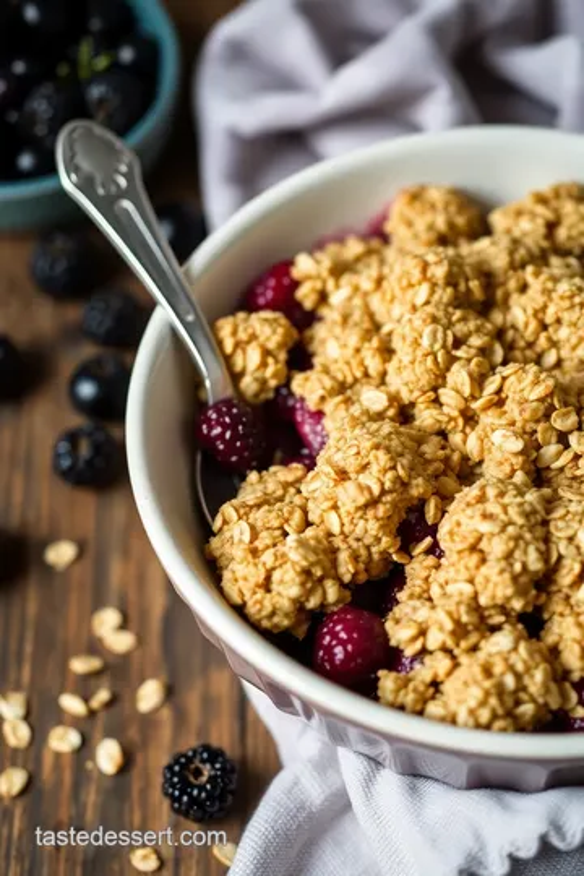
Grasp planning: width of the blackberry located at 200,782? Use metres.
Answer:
0.021
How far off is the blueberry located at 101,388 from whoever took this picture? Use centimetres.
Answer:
58.5
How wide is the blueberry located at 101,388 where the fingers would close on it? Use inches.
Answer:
0.7
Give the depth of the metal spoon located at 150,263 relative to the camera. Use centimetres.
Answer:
51.1
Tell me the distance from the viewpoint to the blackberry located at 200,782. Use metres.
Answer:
0.515
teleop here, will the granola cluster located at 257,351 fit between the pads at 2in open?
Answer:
Yes.
